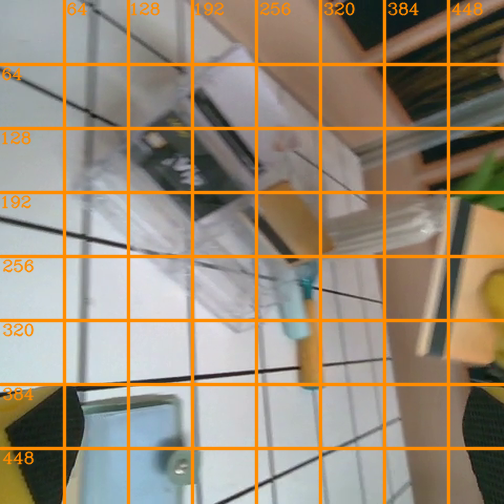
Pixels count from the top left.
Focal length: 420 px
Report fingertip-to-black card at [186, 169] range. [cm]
About 24.5 cm.
